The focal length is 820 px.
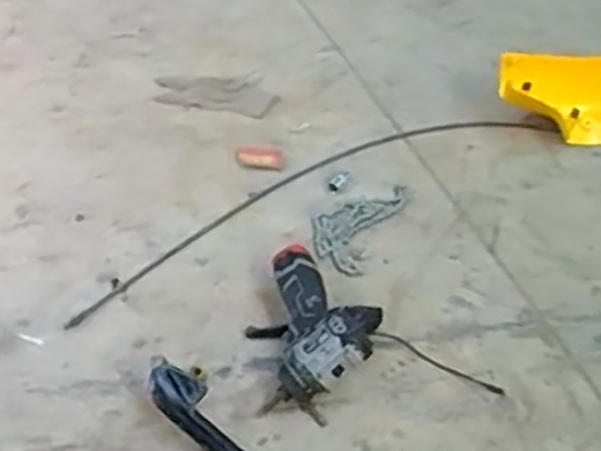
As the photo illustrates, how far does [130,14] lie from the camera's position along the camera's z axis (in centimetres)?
146.5

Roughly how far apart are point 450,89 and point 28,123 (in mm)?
699

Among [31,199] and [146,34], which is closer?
[31,199]

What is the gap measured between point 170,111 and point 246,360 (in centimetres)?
50.8

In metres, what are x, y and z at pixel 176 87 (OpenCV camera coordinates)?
(-0.206, -0.229, 1.374)

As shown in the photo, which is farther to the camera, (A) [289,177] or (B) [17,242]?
(A) [289,177]

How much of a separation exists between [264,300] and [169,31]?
65.7cm

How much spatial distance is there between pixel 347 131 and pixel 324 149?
75 mm

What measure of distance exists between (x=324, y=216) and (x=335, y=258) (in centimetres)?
7.9

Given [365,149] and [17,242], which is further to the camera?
[365,149]

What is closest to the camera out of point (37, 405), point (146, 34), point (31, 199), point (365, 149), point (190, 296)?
point (37, 405)

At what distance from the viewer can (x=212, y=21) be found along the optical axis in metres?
1.504

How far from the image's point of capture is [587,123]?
4.341ft

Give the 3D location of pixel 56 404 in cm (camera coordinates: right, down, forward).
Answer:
(-26.8, 19.6, 91.4)

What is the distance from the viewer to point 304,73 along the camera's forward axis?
4.626 ft

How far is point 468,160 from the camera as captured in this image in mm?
1286

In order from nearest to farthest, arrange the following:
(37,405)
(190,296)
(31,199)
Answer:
(37,405) < (190,296) < (31,199)

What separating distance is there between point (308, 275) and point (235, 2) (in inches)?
29.70

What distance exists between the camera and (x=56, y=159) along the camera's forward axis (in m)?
1.224

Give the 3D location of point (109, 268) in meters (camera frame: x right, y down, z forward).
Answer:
(-0.246, 0.056, 1.068)

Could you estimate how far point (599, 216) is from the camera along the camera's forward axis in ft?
3.976

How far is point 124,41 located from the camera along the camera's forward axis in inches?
56.64

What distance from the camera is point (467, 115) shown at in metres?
1.410
